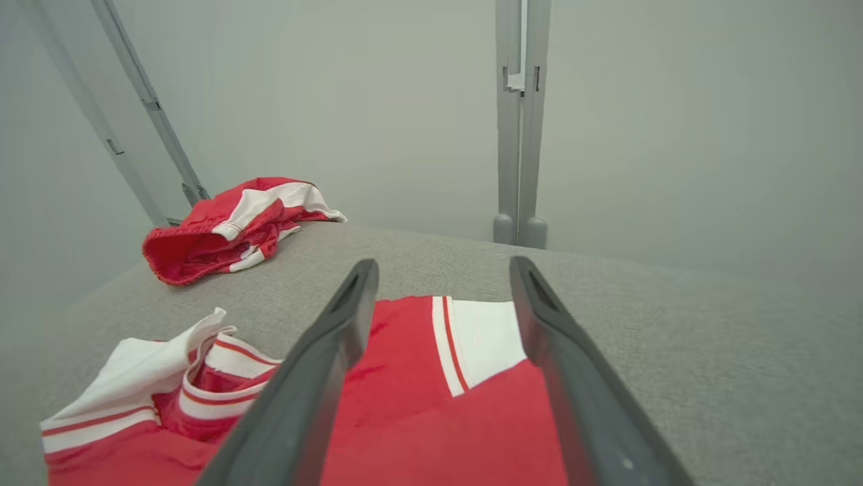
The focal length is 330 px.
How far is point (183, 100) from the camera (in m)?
0.88
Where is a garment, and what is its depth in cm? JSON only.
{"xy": [226, 237], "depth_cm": 34.6}
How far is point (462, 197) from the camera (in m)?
0.68
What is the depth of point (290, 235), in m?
0.43
